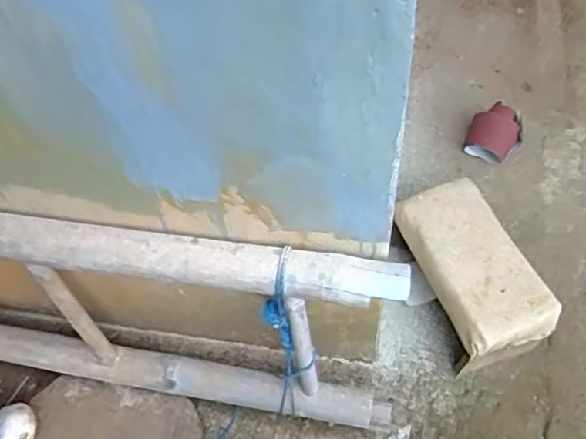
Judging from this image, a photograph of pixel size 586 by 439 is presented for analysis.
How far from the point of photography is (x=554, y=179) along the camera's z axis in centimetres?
129.3

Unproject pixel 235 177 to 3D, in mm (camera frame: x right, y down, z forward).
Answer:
(-68, -50, 670)

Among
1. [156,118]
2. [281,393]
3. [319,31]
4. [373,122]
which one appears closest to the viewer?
[319,31]

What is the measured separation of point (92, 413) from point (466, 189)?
0.844 meters

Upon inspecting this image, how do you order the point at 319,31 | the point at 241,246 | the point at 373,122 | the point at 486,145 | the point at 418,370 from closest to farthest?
the point at 319,31, the point at 373,122, the point at 241,246, the point at 418,370, the point at 486,145

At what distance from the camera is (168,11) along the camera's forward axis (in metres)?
0.483

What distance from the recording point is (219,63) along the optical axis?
51.6cm

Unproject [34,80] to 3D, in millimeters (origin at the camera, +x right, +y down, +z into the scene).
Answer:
(-263, -142, 583)

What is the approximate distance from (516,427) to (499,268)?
30.5cm

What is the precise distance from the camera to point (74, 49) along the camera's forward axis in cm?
53.8

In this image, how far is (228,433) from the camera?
42.70 inches

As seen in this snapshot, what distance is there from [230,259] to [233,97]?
11.00 inches

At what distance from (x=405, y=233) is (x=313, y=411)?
0.378 metres

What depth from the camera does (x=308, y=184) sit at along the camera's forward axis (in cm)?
65.2

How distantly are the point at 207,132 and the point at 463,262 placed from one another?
598mm

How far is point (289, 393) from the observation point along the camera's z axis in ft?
3.299

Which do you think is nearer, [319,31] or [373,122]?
[319,31]

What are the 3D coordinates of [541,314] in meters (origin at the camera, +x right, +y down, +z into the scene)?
(0.435, 0.167, 0.956)

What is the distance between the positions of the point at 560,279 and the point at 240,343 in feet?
2.266

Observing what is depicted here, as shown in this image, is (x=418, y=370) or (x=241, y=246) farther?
(x=418, y=370)

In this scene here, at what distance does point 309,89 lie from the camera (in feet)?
1.709

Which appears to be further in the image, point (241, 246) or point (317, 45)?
point (241, 246)

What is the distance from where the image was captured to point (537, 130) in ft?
4.464
